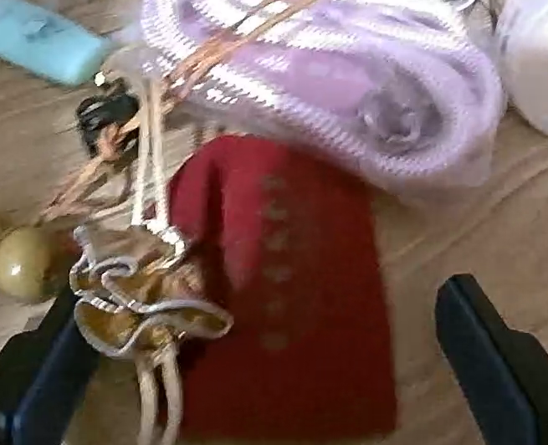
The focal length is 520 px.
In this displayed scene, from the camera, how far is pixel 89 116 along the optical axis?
135 mm

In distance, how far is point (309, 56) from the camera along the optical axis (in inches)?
5.67

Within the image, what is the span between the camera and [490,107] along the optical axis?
0.136 m

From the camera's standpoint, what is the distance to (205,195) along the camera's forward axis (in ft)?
0.396

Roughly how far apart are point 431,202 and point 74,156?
0.107 m

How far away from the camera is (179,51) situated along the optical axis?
5.33 inches

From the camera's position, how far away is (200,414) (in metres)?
0.100

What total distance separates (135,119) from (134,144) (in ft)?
0.034

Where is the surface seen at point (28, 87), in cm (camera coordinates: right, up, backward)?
(-8.4, 4.4, -15.6)

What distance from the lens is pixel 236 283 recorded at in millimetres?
112

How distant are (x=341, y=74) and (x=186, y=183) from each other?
0.054 m

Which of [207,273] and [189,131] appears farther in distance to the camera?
[189,131]

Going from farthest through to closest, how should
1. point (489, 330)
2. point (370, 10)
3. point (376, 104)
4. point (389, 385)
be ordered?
point (370, 10)
point (376, 104)
point (389, 385)
point (489, 330)

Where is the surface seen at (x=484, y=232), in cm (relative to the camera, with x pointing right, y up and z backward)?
(6.2, -0.4, -14.4)

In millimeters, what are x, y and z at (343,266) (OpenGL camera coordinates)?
(16, -10, -118)

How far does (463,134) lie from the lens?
0.425ft

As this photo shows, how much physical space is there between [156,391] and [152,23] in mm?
103

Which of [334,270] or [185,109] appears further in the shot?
[185,109]

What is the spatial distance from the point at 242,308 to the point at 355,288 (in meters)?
0.026

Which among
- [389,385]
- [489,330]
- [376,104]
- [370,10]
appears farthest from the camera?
[370,10]

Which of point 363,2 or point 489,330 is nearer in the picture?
point 489,330

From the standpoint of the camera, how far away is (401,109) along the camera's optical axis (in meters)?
0.134
